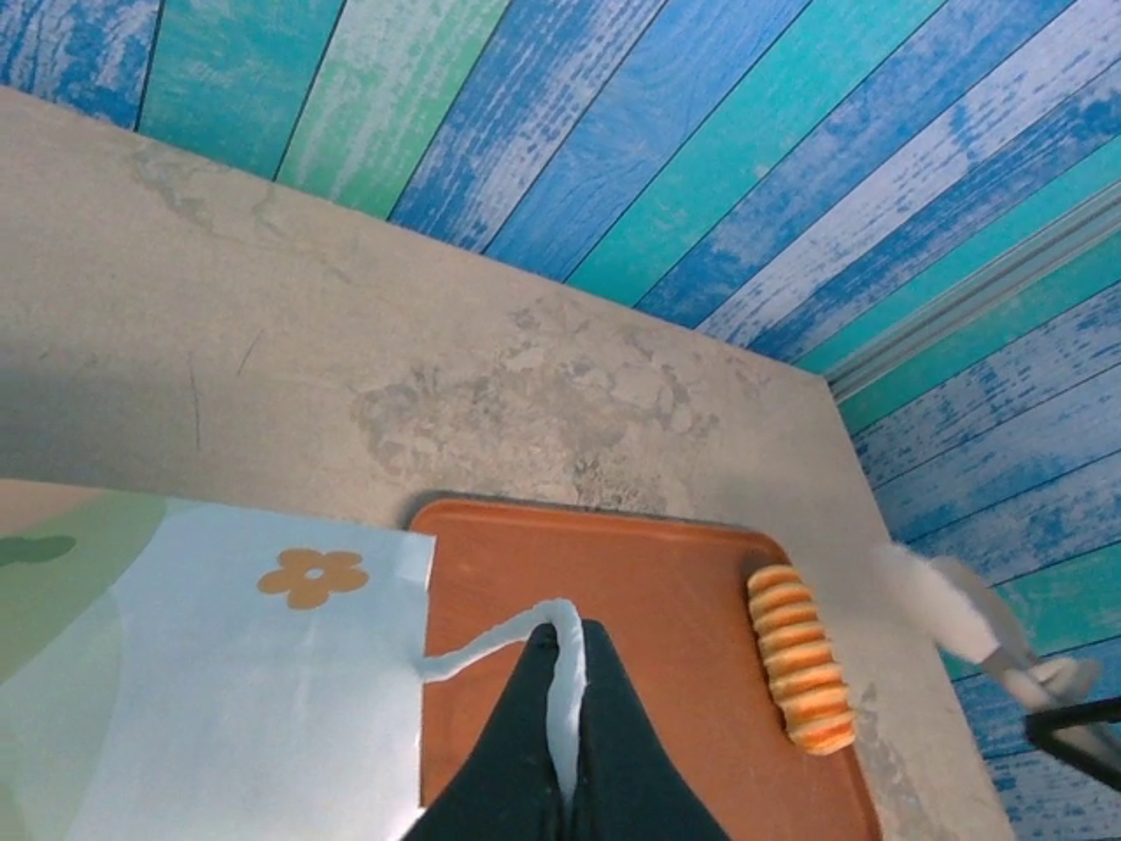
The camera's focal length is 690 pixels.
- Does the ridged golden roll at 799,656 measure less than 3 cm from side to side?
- no
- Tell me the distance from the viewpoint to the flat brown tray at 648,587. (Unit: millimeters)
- 521 mm
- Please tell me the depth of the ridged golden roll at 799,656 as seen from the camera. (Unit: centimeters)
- 53 cm
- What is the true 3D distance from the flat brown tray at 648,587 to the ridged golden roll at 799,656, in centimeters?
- 13 cm
